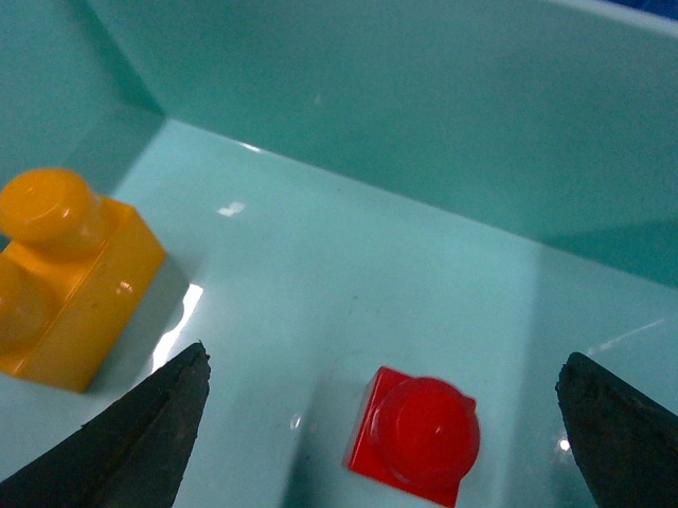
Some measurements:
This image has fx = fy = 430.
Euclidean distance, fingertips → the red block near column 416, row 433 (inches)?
Looks like 0.8 inches.

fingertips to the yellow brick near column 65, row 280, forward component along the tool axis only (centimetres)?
3.4 centimetres in the pointing direction.

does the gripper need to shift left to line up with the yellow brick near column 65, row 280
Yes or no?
yes

